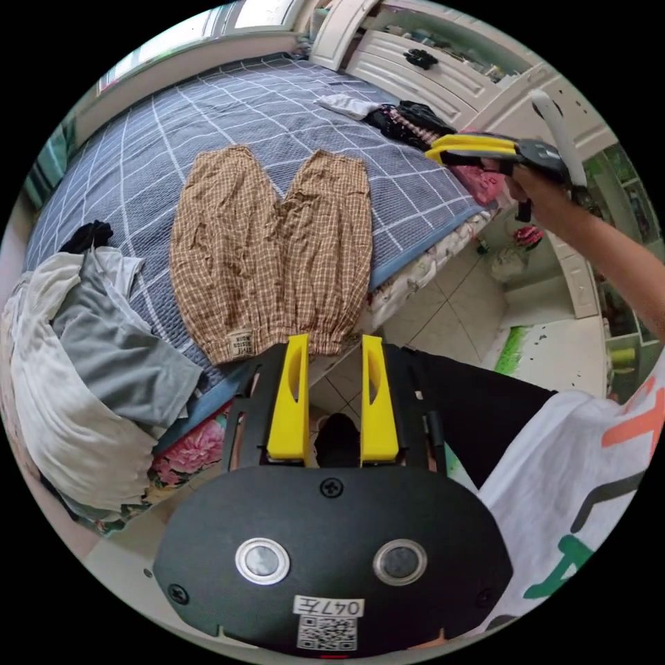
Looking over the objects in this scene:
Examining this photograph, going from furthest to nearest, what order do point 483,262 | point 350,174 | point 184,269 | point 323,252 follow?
1. point 483,262
2. point 350,174
3. point 323,252
4. point 184,269

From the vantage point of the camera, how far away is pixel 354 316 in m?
0.372

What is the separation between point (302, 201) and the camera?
39.1 cm

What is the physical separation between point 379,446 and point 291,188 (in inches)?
21.37

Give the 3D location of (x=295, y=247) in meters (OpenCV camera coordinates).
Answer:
(-0.080, -0.186, 0.371)

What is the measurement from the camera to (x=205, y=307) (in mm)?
283

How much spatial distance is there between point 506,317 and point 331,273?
1851mm

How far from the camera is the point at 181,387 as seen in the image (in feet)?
0.879

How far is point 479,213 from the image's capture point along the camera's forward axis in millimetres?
634

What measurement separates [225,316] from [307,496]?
0.319 metres

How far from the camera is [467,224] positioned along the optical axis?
0.593 metres

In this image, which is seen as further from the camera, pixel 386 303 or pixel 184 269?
pixel 386 303

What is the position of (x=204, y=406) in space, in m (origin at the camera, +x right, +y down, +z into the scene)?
(-0.229, 0.121, 0.283)

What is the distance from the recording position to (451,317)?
3.742 feet

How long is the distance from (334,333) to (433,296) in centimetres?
101.6

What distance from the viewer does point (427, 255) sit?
49.9cm

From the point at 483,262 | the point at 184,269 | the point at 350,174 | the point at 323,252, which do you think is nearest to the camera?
the point at 184,269

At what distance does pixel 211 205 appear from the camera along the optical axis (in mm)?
327

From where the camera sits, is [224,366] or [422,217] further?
[422,217]

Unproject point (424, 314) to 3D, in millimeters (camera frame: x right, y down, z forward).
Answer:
(539, -142, 1080)

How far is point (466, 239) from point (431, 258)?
0.273 metres

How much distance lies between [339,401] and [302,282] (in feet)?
2.252

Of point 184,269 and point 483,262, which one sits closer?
point 184,269
